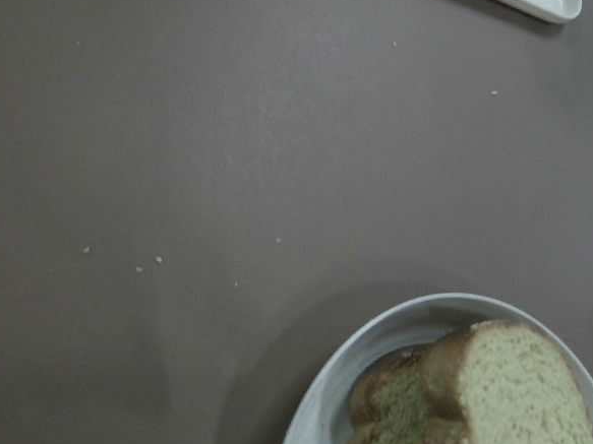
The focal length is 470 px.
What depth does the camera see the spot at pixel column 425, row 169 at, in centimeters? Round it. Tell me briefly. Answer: Approximately 28 centimetres.
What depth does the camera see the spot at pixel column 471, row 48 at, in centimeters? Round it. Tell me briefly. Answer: Approximately 33 centimetres.
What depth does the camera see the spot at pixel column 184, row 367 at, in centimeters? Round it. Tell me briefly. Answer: Approximately 19 centimetres.
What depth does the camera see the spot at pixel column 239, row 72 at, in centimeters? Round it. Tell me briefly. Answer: Approximately 25 centimetres.
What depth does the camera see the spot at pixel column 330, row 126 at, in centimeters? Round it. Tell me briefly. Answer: Approximately 26 centimetres.
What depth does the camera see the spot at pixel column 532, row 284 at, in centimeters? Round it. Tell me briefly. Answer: Approximately 29 centimetres.
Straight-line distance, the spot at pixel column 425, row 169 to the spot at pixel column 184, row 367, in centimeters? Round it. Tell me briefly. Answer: Looks like 17 centimetres.
